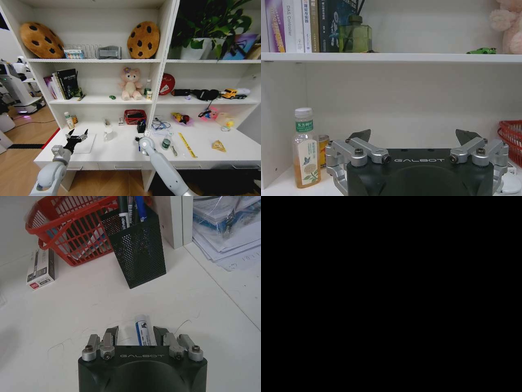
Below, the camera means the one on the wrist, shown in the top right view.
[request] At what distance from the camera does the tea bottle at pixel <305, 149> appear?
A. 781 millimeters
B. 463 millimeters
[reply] B. 463 millimeters
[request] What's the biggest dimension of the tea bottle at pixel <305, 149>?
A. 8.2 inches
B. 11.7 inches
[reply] A. 8.2 inches
